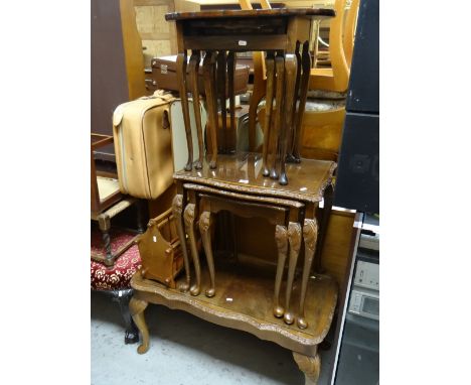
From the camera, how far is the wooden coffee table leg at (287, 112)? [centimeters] 157.8
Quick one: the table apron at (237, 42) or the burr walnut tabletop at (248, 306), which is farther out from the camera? burr walnut tabletop
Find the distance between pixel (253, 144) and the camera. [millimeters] 2044
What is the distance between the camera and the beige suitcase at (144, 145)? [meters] 1.906
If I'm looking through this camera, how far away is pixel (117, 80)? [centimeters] 215.8
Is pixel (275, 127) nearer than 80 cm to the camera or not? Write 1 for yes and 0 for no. 0
